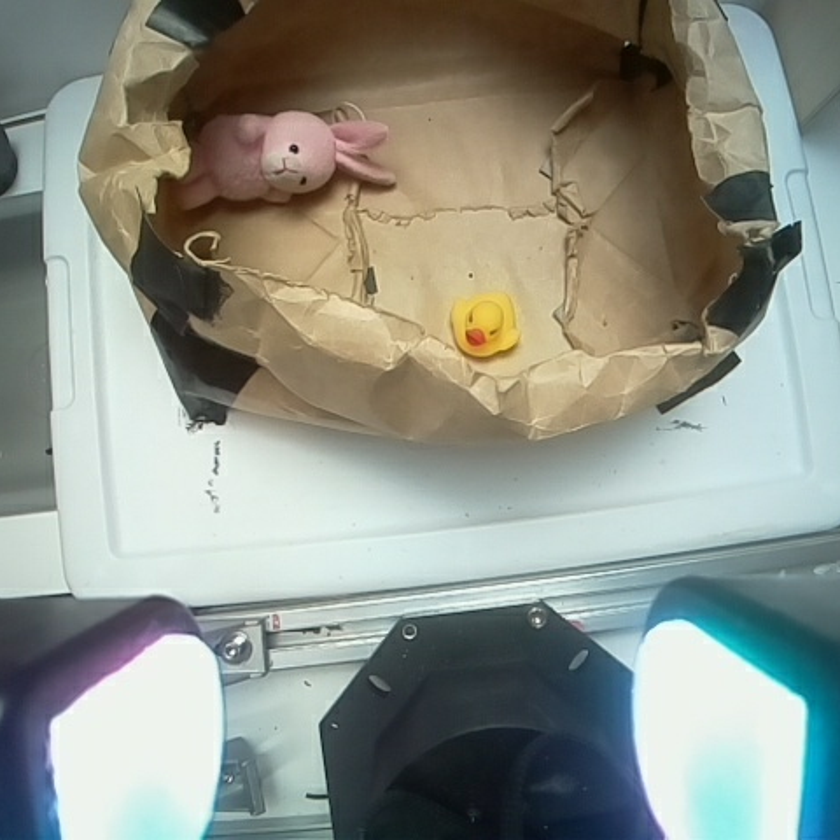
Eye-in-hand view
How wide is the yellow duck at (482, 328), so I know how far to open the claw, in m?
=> My estimate is 0.032 m.
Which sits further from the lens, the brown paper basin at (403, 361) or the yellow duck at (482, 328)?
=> The yellow duck is further away.
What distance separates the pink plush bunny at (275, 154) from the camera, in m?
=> I'd estimate 0.267 m.
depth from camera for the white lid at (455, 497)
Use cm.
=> 28.6 cm.
